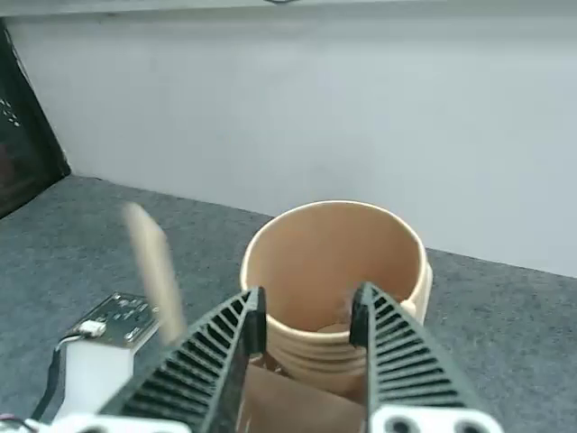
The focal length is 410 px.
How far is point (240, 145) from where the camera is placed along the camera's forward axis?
1.542 feet

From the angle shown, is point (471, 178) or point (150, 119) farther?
point (150, 119)

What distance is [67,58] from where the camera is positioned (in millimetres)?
517

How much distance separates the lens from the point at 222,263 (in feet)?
1.471

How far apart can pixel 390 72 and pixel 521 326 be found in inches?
9.26

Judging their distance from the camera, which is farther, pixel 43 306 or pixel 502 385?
pixel 43 306

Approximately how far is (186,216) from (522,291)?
390 millimetres

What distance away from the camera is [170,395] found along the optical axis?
0.278 ft

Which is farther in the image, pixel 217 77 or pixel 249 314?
pixel 217 77

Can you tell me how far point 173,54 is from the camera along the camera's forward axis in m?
0.436

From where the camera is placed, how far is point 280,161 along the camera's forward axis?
0.456 meters

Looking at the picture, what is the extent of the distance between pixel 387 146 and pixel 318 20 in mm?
126

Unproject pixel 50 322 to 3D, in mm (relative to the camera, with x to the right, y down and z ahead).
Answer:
(-253, 107, 414)

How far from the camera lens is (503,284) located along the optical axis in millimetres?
370

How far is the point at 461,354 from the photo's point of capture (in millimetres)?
321

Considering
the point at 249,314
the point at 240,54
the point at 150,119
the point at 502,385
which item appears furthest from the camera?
the point at 150,119

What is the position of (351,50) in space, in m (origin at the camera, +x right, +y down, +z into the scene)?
(0.044, -0.141, 0.346)

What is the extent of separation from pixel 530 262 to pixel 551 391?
5.12 inches

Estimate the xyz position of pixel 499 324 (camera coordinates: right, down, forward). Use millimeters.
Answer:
(165, 89, 338)

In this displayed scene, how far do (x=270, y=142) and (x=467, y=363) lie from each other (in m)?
0.285

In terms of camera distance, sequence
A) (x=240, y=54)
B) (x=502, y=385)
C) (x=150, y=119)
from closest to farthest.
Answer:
(x=502, y=385) → (x=240, y=54) → (x=150, y=119)

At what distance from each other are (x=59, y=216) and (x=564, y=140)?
1.989 ft

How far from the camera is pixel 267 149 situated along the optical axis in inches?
17.89
